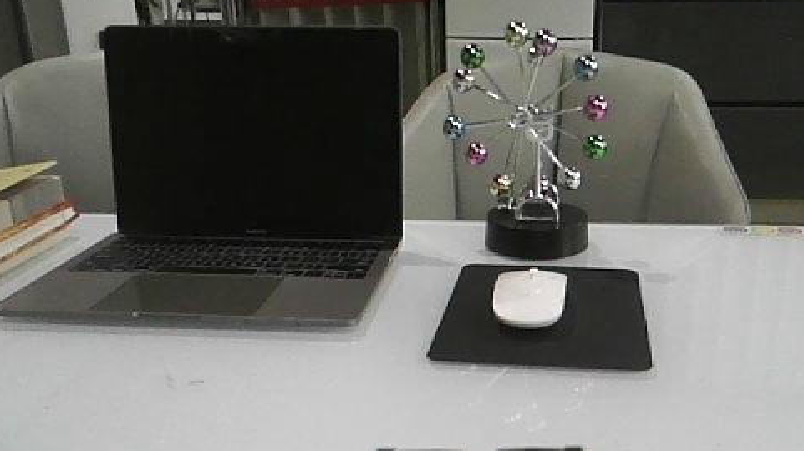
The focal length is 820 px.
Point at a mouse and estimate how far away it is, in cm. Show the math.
Position in the image: (530, 298)
Endpoints: (493, 298), (565, 298)
Size in pixels = 565 - 493 = 72 px
Real size ≈ 5.7 cm
Distance = focal length · real size / size in pixels = 820 · 5.7 / 72 = 64.9 cm
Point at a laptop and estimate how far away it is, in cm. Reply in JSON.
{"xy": [223, 184], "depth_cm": 84.1}
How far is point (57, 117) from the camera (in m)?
1.080
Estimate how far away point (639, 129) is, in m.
1.020
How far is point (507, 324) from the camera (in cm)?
65.8
